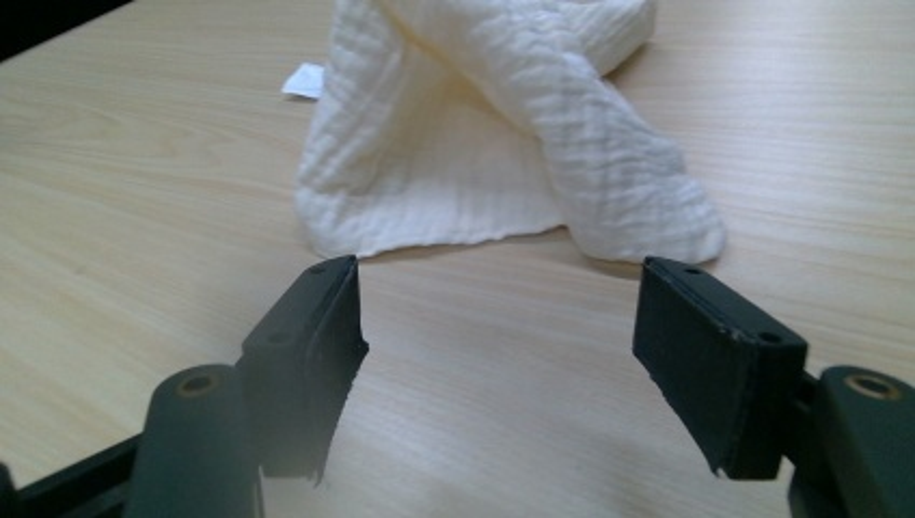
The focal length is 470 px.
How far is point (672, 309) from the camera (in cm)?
8.3
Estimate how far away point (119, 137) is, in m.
0.32
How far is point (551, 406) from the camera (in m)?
0.14
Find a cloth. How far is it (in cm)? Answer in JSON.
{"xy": [508, 139], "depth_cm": 21.3}
